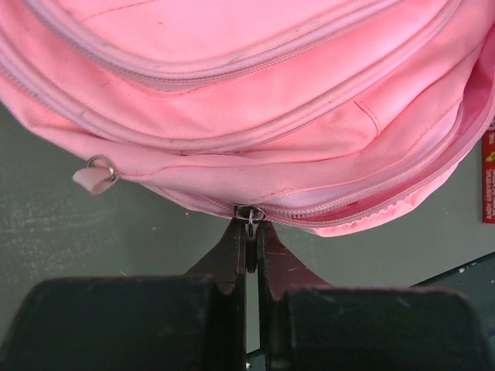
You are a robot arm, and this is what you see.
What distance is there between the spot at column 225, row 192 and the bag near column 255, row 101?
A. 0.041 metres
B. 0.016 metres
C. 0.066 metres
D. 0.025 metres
A.
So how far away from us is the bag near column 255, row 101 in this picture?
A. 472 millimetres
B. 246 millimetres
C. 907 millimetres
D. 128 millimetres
D.
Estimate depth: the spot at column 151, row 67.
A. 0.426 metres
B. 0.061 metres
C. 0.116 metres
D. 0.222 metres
C.
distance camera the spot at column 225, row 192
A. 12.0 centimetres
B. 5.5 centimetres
A.
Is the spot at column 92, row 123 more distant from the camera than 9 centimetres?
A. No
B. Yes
B.
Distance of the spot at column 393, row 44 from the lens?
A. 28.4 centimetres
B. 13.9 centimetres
B.
